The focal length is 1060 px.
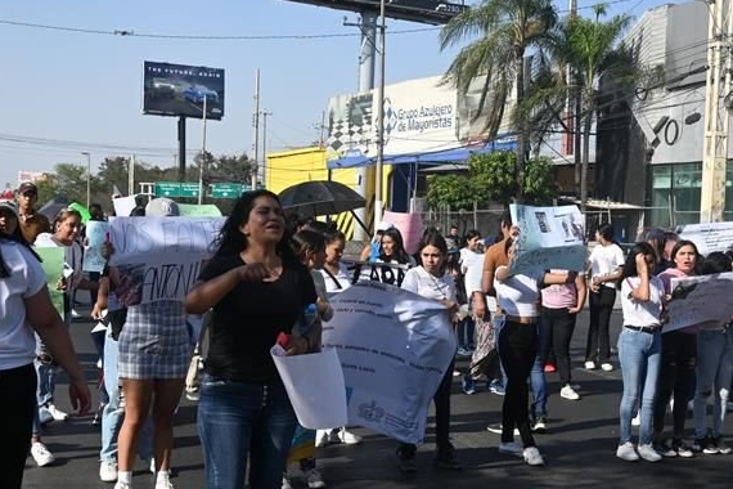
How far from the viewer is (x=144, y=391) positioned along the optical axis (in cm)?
654

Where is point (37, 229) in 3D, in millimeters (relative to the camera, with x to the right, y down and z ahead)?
(-2481, -107, 8195)

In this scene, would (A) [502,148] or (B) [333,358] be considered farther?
(A) [502,148]

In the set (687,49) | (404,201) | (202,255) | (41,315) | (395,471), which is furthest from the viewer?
(404,201)

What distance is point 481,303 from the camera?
317 inches

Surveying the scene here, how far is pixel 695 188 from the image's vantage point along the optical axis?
33025 mm

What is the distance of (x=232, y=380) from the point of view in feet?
15.2

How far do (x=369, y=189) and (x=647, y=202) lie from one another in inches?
682

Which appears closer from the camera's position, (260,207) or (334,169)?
(260,207)

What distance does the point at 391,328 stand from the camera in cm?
703

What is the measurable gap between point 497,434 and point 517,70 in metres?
26.3

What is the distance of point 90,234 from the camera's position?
26.8 feet

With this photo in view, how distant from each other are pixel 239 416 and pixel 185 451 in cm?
386

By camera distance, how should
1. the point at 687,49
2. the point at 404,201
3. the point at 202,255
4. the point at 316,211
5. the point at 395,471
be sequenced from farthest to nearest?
1. the point at 404,201
2. the point at 687,49
3. the point at 316,211
4. the point at 395,471
5. the point at 202,255

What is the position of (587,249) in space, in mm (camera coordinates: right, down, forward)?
(1926, 38, 9126)

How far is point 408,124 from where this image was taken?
48.5 metres

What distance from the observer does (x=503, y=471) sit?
25.4ft

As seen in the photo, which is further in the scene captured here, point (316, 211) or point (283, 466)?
point (316, 211)

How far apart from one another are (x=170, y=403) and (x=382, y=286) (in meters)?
1.55

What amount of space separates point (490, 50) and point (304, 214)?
1862 centimetres

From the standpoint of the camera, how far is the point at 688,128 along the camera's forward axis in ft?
109

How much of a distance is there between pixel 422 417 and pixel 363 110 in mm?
47980

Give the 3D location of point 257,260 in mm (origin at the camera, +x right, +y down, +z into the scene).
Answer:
(-480, 73, 4728)
